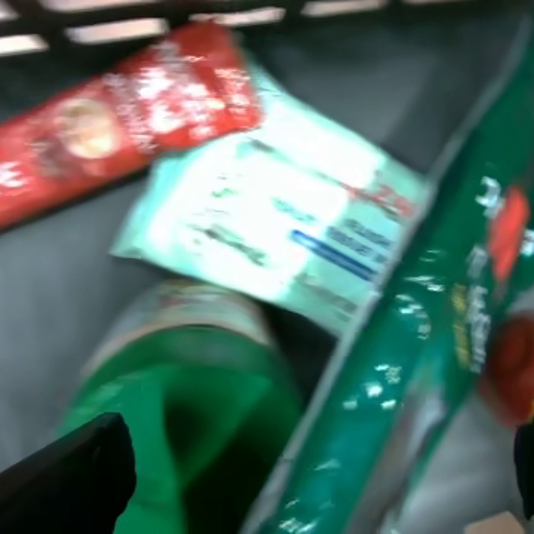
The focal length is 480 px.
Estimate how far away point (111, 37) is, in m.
0.142
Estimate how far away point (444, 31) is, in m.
0.190
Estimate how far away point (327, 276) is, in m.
0.172
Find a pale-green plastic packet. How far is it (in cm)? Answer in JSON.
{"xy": [273, 212], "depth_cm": 16.4}
